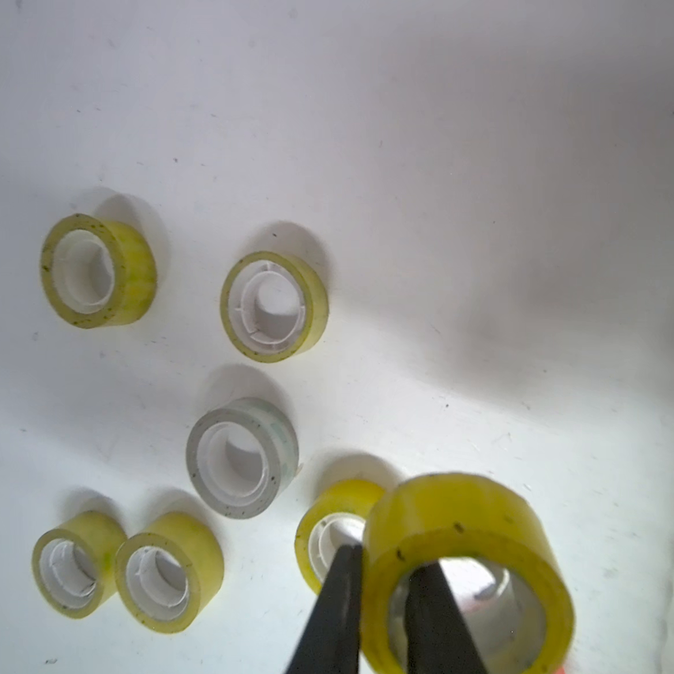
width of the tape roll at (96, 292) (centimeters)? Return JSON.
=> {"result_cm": 5.1}
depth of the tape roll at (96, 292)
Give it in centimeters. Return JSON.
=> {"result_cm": 18.9}
